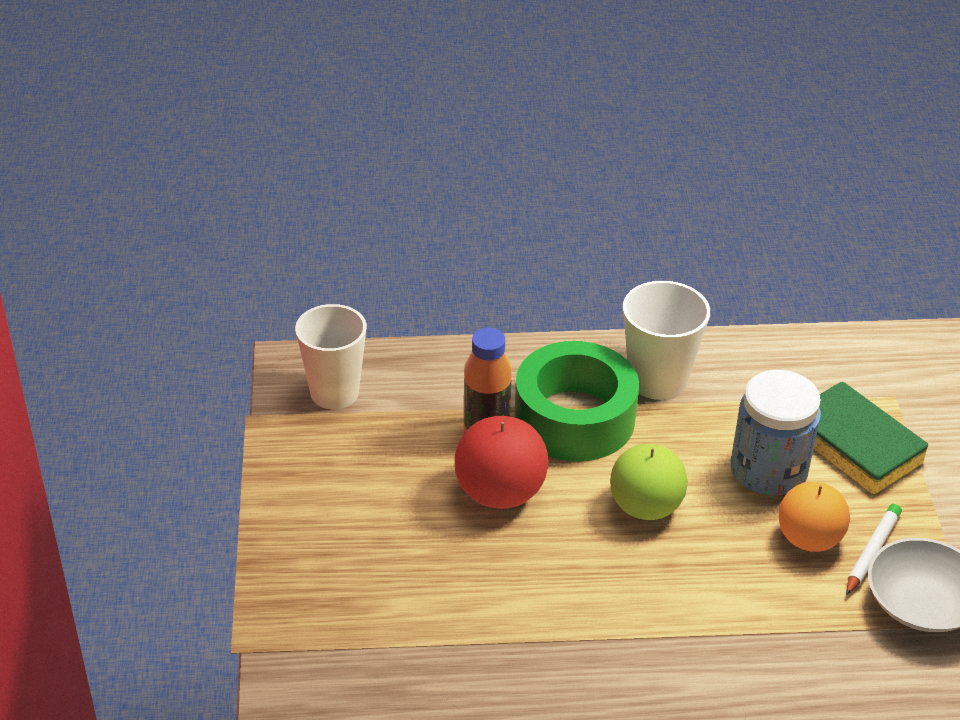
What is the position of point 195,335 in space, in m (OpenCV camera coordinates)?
(-0.476, -0.041, 2.834)

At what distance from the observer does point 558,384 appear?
1631 millimetres

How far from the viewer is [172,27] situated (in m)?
3.560

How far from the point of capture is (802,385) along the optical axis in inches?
59.30

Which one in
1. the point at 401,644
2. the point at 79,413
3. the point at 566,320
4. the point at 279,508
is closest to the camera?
the point at 401,644

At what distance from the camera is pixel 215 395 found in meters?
2.726

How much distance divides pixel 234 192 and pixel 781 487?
1.813 meters

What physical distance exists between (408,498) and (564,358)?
0.682 feet

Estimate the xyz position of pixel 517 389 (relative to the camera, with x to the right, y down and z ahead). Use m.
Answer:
(0.035, 0.027, 1.571)

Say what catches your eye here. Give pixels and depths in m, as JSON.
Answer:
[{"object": "cup", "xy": [661, 353], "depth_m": 1.583}]

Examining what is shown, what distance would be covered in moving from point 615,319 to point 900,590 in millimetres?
1458

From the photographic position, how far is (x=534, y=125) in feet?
10.865

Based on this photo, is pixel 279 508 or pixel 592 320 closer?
pixel 279 508

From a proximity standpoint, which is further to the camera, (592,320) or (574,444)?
(592,320)

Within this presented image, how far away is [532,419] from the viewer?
1560 mm

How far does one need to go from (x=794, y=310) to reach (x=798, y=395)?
1439mm

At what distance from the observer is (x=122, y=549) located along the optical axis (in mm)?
2480

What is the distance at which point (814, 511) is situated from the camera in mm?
1456
